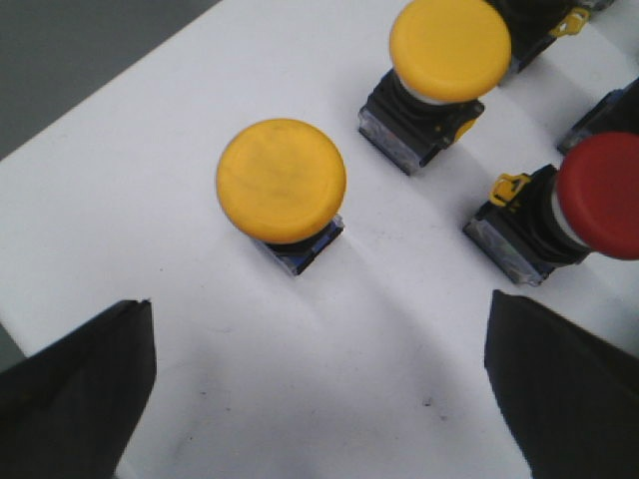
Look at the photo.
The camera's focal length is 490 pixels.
the yellow button at pixel (282, 180) real width	3.7 cm
viewer distance to the red button at pixel (598, 195)	14.0 cm
point-to-point distance the red button at pixel (598, 195)–the yellow button at pixel (282, 180)	9.0 cm
